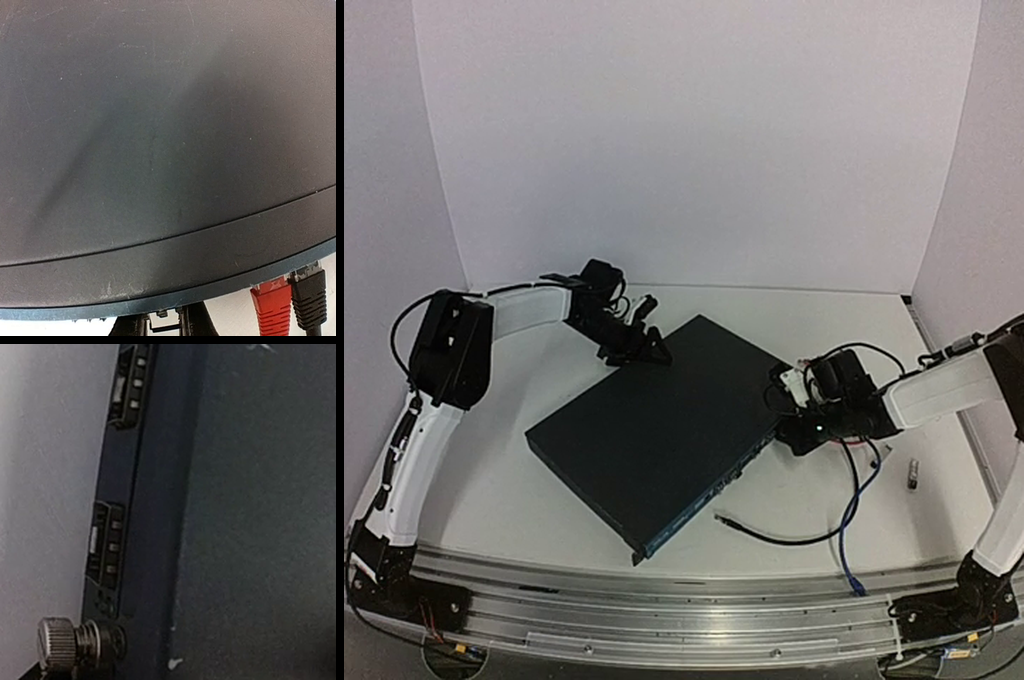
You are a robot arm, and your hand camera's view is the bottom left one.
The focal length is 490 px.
Question: Of the two, the point at (49,516) and the point at (255,382), which one is farther back?
Answer: point at (49,516)

Question: Estimate depth: the point at (335,560). I need it in m. Digits only.
Answer: 0.087

Question: Depth reading at the point at (128,546)? I need it in m. Digits only.
Answer: 0.085

Question: If you stretched a string from the point at (16,607) straight to the point at (229,612), how long would it be? I need it in m. Digits only.
Answer: 0.050

